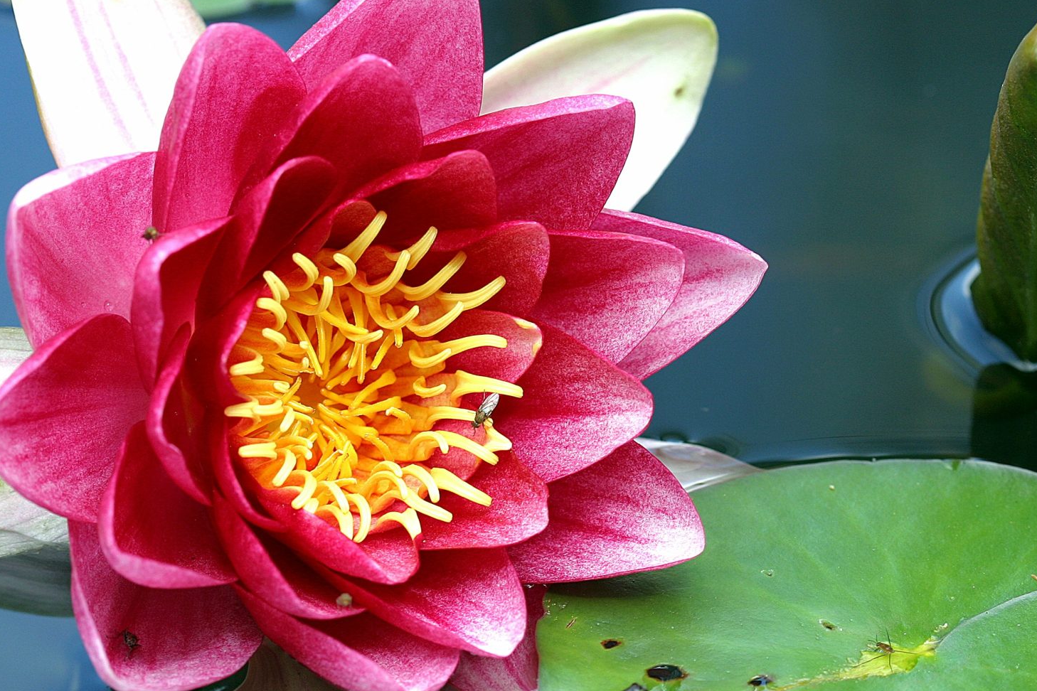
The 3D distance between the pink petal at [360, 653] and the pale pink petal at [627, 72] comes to 125 mm.
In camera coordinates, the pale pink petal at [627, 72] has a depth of 304 mm.
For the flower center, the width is 45 mm.
